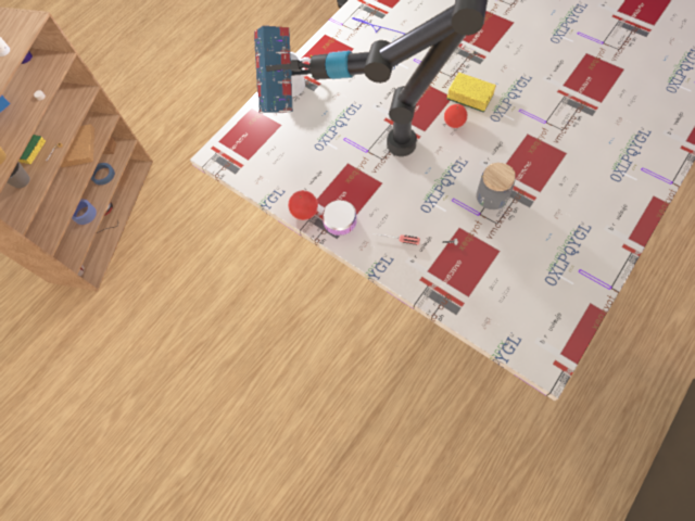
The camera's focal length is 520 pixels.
* **the sponge located at 471,91 range from camera:** 141 centimetres
* **closer one (the spot at pixel 476,126, the jar located at 495,186):** The jar located at 495,186
* **the box located at 273,80 range from camera:** 122 centimetres
* **lens-to-spot at pixel 171,292 distance:** 220 centimetres
* **nearest to cam (the can located at 339,217|the spot at pixel 261,290):** The can located at 339,217
